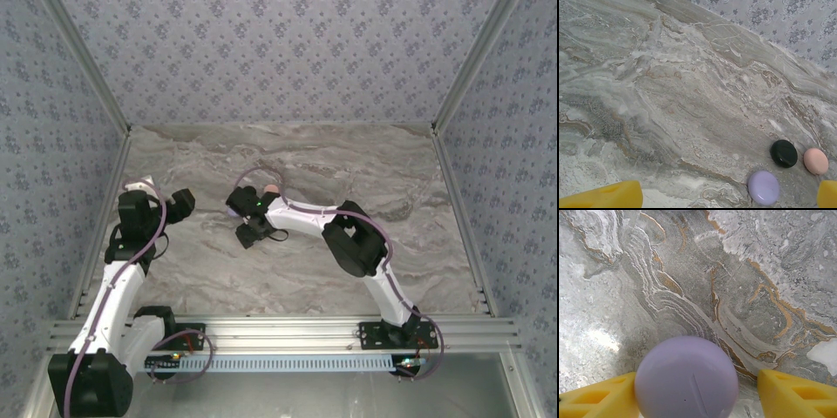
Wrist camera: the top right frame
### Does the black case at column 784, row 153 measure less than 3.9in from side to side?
yep

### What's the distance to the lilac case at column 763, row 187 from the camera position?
0.287m

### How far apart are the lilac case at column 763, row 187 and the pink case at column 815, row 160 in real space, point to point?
0.131m

